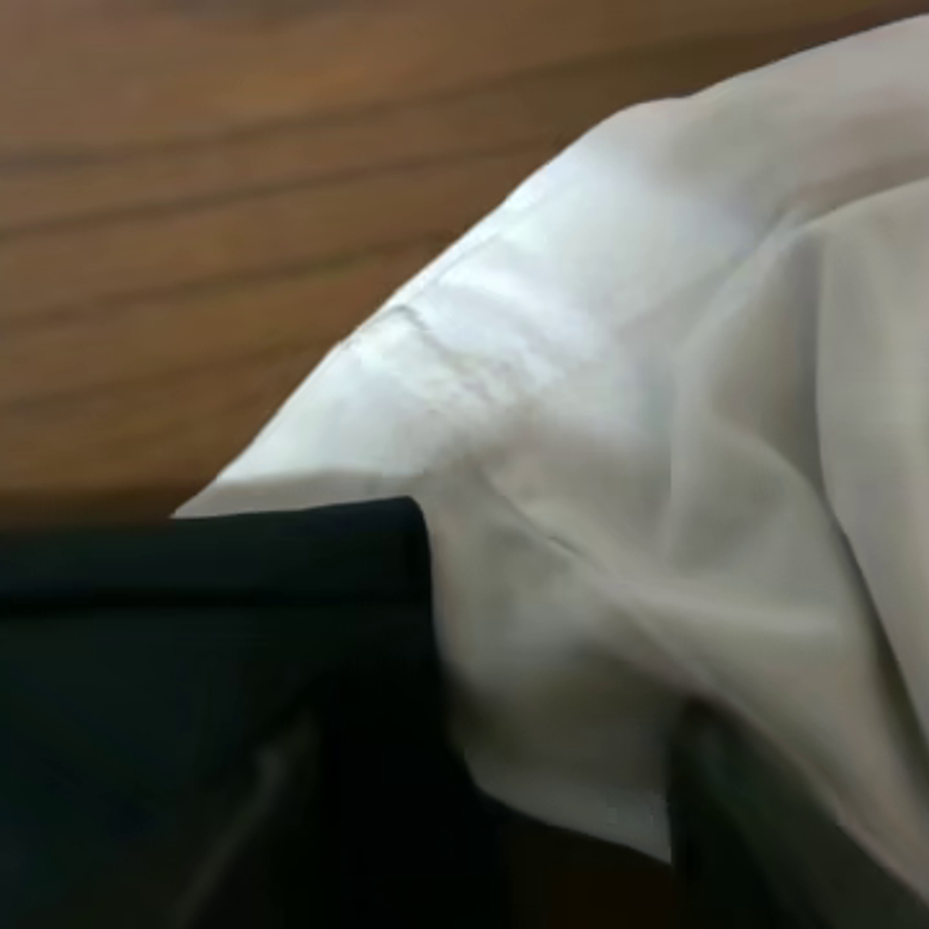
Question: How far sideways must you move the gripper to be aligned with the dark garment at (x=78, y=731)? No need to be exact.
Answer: left by 0.06m

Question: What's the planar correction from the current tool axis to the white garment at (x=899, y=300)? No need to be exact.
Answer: right by 0.05m / up by 0.05m

